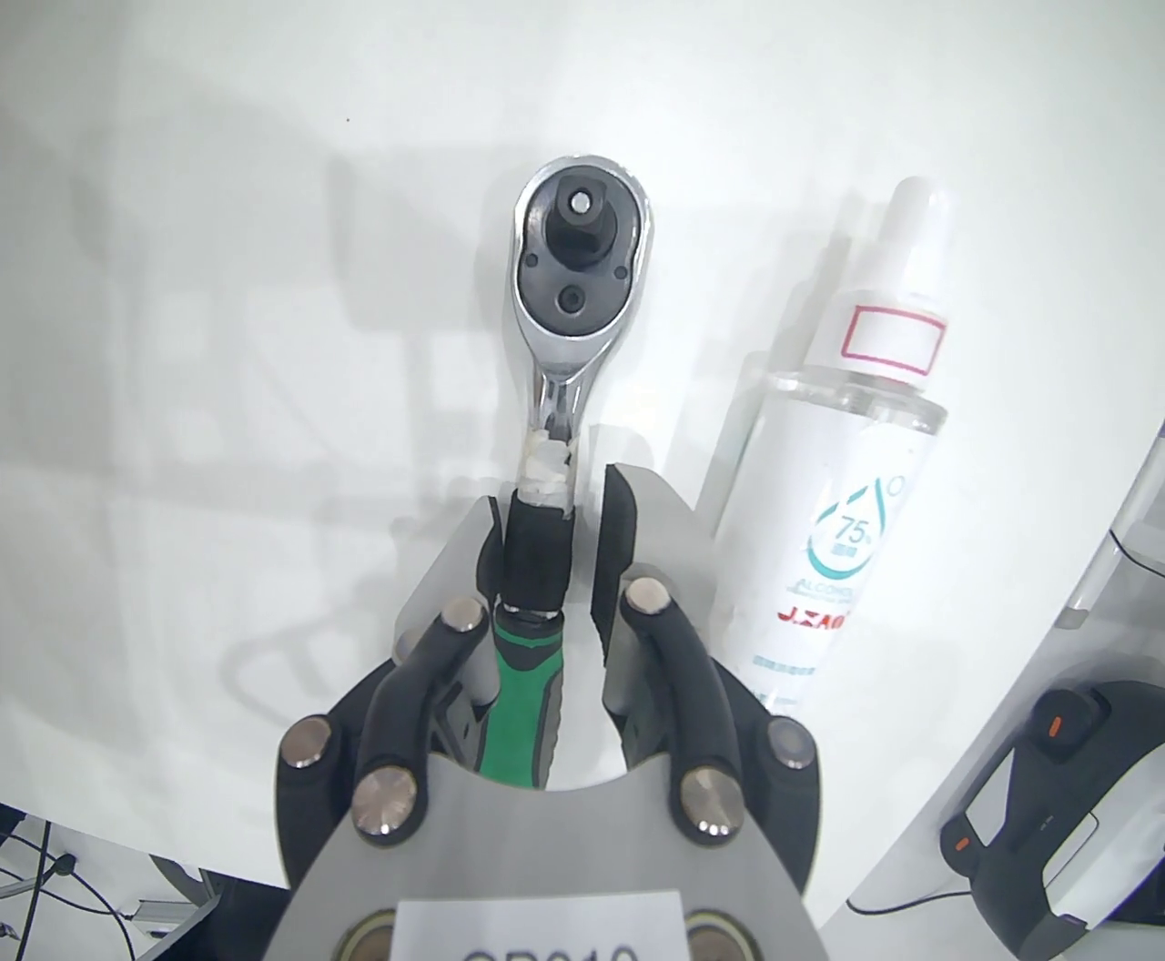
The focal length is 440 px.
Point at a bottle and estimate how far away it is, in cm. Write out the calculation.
Position in the image: (843, 431)
Endpoints: (762, 402), (916, 478)
Span in pixels = √((916 - 762)² + (478 - 402)²) = 172 px
True span ≈ 3.7 cm
Distance = focal length · true span / span in pixels = 440 · 3.7 / 172 = 9.5 cm
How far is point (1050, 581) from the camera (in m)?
0.146
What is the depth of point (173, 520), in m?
0.132
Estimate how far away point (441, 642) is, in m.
0.077
